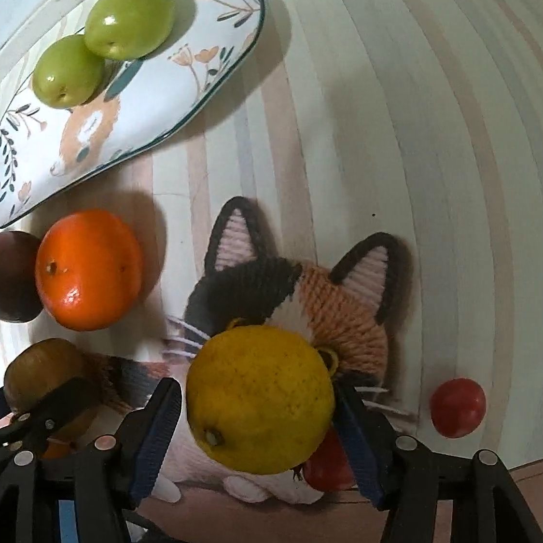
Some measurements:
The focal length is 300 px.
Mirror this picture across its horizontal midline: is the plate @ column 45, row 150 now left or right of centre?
left
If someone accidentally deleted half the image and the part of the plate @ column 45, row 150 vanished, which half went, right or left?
left
